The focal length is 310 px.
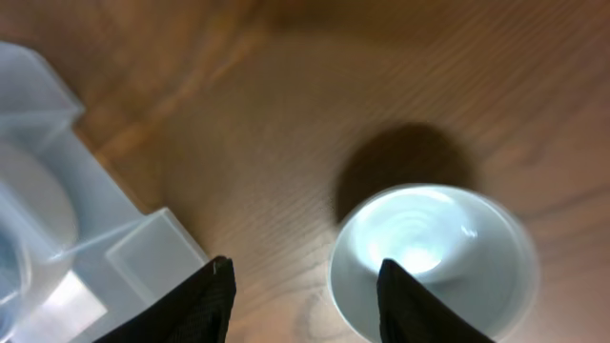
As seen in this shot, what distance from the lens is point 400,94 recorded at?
0.213 metres

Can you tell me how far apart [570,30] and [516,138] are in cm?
7.1

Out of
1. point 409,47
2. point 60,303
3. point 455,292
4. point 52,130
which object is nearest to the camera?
point 409,47

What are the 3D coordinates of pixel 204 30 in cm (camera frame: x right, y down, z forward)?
(-7.1, -10.1, 22.3)

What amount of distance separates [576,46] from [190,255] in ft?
1.034

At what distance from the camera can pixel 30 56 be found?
243mm

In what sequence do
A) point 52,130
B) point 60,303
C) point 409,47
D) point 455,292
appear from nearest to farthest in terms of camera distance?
point 409,47, point 455,292, point 52,130, point 60,303

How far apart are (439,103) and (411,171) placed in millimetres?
51

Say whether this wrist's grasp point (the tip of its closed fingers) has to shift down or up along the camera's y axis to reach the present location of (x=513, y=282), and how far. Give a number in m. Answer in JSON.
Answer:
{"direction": "down", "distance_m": 0.037}

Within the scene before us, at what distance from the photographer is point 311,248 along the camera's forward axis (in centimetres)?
24.9

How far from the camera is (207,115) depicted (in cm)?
23.7

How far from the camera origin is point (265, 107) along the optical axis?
0.229m

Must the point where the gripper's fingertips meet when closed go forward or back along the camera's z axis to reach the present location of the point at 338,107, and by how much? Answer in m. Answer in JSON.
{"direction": "forward", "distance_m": 0.127}

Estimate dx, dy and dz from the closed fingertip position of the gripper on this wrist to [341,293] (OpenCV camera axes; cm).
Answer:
(2.8, 5.1, 11.9)

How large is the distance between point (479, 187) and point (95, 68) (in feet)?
0.999

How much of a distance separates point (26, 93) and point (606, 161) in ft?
1.363

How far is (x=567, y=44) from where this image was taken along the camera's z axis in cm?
19.2

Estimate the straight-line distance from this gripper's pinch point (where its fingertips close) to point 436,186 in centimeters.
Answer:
15.4

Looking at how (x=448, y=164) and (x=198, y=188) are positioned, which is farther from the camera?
(x=198, y=188)

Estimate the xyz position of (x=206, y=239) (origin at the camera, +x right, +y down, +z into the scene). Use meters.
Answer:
(-0.081, 0.059, 0.262)

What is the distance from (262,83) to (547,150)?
0.202 meters

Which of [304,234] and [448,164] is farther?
[304,234]

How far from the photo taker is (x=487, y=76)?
0.203 meters

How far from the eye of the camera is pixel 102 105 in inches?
9.73

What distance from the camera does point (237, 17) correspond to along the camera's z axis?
0.217 m

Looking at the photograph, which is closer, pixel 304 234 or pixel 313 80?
pixel 313 80

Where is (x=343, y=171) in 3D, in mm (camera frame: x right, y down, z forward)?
(31, 1, 231)
